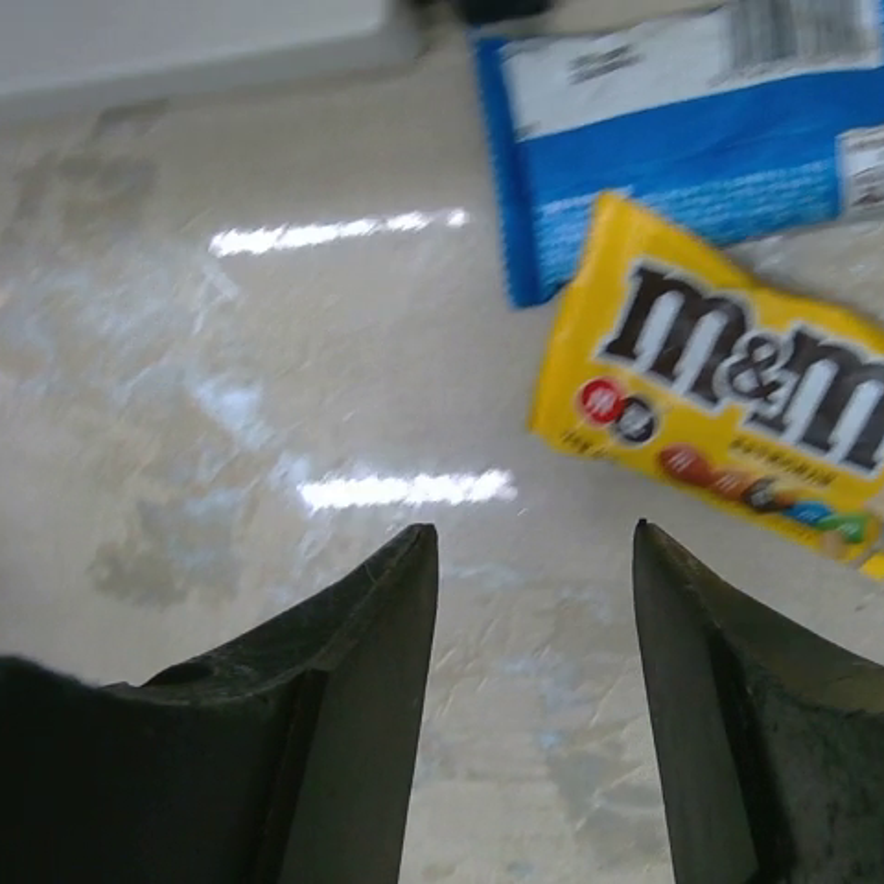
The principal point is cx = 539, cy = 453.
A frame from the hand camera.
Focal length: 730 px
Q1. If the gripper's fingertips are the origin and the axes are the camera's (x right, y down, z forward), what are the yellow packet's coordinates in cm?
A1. (4.8, -3.2, 2.0)

